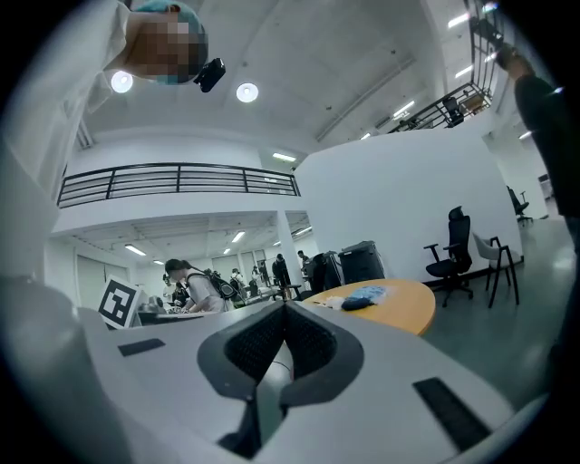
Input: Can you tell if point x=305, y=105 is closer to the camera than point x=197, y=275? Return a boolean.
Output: False
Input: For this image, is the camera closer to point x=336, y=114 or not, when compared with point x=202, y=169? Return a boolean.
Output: False
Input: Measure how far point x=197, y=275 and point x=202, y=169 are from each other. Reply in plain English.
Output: approx 2.42 meters
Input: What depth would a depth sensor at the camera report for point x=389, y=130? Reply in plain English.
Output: The camera is 4.43 meters from point x=389, y=130.
